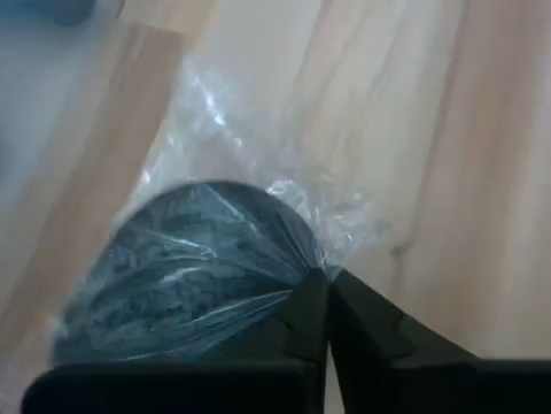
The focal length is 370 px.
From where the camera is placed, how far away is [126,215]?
13.8 cm

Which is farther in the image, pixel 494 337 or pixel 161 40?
pixel 161 40

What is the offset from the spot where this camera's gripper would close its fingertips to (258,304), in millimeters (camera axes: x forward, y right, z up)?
(13, -21, -12)

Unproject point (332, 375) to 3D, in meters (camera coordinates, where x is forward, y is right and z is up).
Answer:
(0.114, 0.018, -0.052)

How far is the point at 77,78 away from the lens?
157mm

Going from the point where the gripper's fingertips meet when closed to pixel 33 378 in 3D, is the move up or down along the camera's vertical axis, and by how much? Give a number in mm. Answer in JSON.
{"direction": "down", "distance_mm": 39}

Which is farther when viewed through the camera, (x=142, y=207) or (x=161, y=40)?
(x=161, y=40)

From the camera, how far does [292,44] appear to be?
0.148m

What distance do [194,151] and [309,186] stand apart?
0.046 metres

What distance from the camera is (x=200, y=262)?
0.415 feet

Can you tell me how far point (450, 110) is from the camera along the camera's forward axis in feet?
0.433

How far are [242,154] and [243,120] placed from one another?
0.014 meters

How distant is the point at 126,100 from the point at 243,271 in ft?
0.281

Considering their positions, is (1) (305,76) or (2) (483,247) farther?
(1) (305,76)

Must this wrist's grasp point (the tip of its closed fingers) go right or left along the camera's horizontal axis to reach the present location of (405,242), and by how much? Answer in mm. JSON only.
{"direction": "right", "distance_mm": 28}

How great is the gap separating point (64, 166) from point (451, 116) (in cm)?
14.8

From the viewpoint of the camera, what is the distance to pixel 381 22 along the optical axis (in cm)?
14.5

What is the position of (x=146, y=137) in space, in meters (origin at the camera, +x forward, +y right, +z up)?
(0.147, -0.050, 0.027)

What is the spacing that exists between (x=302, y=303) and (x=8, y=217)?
12.8cm

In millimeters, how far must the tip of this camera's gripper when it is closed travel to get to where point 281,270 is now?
19

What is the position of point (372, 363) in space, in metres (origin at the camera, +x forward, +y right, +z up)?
(0.063, 0.017, -0.027)

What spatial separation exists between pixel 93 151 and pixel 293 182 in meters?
0.080

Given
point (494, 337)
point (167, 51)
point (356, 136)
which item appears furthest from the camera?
point (167, 51)

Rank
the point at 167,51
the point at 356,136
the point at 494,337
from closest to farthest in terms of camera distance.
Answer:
the point at 494,337 → the point at 356,136 → the point at 167,51

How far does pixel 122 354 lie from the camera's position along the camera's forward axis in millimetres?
123

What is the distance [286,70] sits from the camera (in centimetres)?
14.5

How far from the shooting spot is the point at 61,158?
15.0cm
